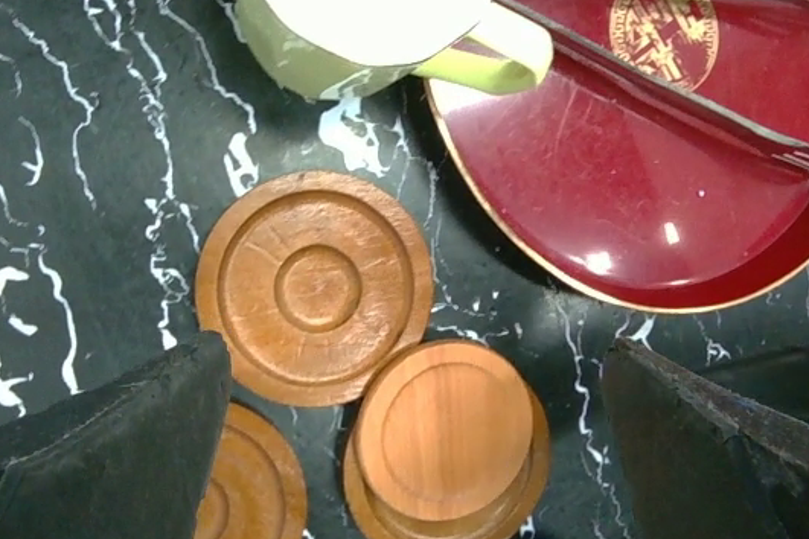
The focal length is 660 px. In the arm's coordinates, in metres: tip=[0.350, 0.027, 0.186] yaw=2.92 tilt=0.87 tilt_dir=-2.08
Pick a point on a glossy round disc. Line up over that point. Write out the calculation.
Glossy round disc: pixel (316, 264)
Spot straight below the gripper: (304, 286)
Offset right in the picture ~ 0.006 m
Offset up in the picture ~ 0.011 m
Picture right, in the arm's axes = (cos(yaw), sin(yaw)) = (cos(2.92), sin(2.92)) = (-0.976, 0.220)
Picture up, in the arm's axes = (-sin(yaw), cos(yaw)) = (-0.220, -0.976)
Move = offset right * picture right + offset up * picture up = 0.006 * (-0.976, 0.220) + 0.011 * (-0.220, -0.976) = (-0.008, -0.009) m
New position = tip + move = (0.350, 0.027) + (-0.008, -0.009) = (0.342, 0.018) m
Length of the move = sqrt((-0.008)**2 + (-0.009)**2) = 0.012 m
Already lined up (within 0.02 m)? 0.012 < 0.02, so yes
